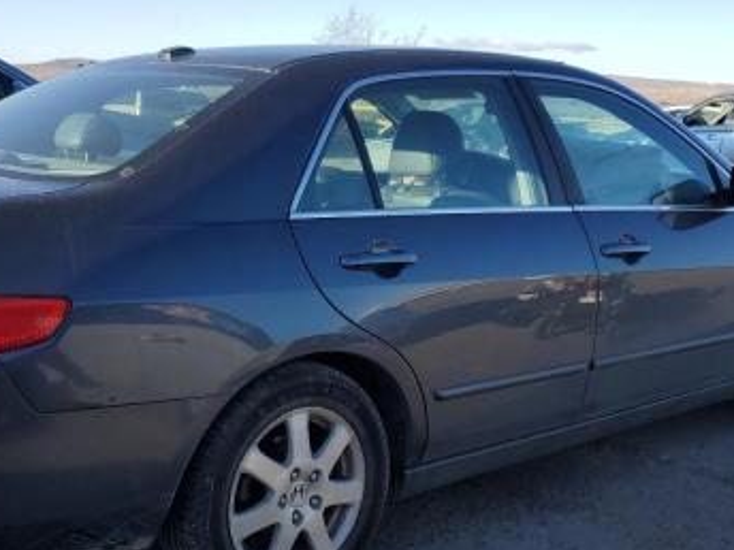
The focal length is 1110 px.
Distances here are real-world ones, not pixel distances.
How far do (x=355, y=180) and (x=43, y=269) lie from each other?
40.9 inches

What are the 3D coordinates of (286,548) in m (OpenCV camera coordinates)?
(-0.22, 0.75, 3.00)

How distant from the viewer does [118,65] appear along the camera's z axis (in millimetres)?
3821

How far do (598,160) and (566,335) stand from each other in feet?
2.42

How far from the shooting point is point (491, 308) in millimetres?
3423

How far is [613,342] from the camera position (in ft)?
12.8

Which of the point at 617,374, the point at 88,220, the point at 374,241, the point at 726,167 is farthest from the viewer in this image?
the point at 726,167

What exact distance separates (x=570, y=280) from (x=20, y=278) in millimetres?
1898

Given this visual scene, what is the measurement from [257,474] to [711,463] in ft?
7.57

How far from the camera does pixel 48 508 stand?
2.54 meters

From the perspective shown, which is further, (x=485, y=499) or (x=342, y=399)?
(x=485, y=499)

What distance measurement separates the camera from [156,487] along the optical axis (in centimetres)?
270

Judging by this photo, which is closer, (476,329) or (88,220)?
(88,220)

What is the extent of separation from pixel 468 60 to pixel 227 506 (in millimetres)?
1782

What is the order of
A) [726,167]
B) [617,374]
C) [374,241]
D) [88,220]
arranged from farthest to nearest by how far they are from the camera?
[726,167]
[617,374]
[374,241]
[88,220]

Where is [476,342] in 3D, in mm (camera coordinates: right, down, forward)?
(331, 204, 3392)

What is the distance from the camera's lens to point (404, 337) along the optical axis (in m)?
3.17

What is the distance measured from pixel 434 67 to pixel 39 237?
5.26 feet

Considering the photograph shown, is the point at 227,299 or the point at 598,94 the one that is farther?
the point at 598,94

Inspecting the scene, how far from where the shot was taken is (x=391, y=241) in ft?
10.5

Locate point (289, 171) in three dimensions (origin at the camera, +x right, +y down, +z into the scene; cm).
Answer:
(-21, -28, 303)

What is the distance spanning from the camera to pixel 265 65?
3362 millimetres

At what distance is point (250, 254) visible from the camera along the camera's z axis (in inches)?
112
